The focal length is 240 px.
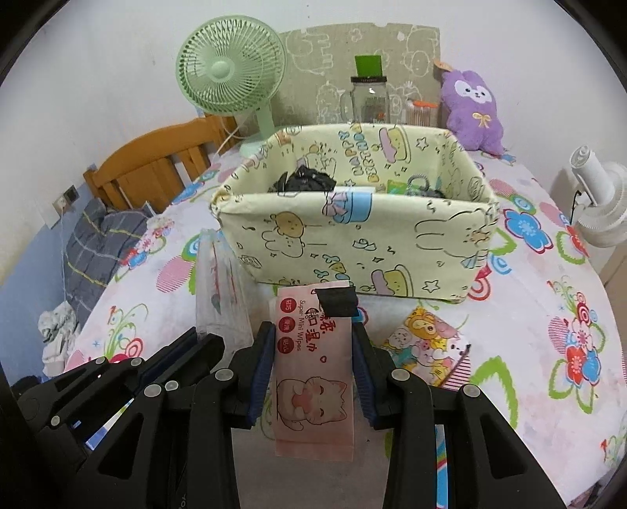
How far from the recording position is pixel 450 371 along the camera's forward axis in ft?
0.403

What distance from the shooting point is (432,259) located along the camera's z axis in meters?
0.147

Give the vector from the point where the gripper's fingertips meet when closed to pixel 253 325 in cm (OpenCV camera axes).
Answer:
(-5.0, 1.3, 6.8)

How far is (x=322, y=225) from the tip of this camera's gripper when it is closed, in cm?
6.6

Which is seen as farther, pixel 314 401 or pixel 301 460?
pixel 301 460

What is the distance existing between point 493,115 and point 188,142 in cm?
81.9

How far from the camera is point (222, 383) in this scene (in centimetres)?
7.1

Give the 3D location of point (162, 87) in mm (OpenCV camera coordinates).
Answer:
(-468, -565, 483)

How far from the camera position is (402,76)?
0.405 metres

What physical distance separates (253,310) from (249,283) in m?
0.033

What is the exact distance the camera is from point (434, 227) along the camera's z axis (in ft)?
0.414

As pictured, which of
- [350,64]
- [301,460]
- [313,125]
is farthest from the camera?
[313,125]

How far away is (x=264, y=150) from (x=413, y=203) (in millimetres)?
162

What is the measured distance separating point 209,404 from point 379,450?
0.392 ft

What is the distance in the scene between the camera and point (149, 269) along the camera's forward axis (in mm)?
280

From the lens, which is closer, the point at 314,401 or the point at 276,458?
the point at 314,401

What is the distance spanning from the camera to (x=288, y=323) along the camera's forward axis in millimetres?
118

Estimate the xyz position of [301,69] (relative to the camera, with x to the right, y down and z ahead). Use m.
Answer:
(-0.025, -0.487, 0.445)

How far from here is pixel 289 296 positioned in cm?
12.5

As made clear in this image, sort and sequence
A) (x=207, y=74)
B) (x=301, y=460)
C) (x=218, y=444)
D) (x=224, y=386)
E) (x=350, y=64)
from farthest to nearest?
(x=350, y=64) > (x=207, y=74) > (x=301, y=460) > (x=224, y=386) > (x=218, y=444)

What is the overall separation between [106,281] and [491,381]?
0.990m

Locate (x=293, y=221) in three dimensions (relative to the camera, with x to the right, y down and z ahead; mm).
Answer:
(-11, -29, 149)

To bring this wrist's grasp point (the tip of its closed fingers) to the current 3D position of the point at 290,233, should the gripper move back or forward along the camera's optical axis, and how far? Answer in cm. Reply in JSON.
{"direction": "forward", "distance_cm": 3.0}

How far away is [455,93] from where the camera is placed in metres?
0.338

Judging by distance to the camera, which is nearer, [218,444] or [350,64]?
[218,444]

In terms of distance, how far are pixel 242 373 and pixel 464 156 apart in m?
0.212

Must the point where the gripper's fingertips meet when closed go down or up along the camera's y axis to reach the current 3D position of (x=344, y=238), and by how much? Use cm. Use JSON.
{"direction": "up", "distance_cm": 5.6}
